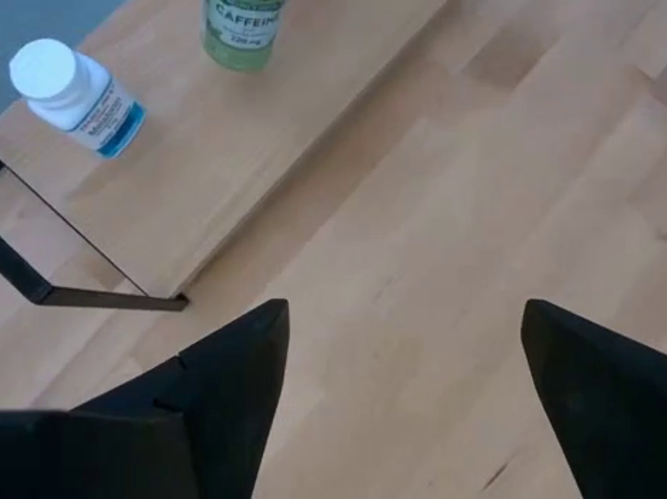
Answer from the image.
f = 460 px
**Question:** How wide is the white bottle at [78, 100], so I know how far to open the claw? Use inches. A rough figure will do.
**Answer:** 2 in

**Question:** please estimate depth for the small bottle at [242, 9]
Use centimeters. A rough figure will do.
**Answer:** 29 cm

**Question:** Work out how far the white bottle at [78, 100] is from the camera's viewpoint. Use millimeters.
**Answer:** 287 mm

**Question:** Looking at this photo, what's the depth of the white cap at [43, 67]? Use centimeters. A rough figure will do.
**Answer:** 28 cm

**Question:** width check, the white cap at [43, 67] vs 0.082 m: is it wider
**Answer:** no

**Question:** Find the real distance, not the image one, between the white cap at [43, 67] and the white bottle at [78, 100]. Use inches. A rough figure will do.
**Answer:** 1 in

